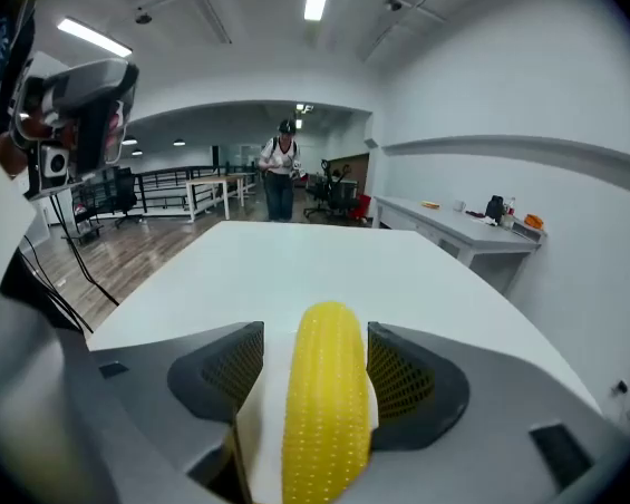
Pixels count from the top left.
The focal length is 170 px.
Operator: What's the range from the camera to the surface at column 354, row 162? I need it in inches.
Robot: It's 167.7 in away.
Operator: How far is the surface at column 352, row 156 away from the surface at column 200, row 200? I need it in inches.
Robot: Estimated: 160.7 in.
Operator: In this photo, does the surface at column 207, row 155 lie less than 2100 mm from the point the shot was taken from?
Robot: no
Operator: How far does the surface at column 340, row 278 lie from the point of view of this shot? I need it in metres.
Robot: 0.272 m from the camera.
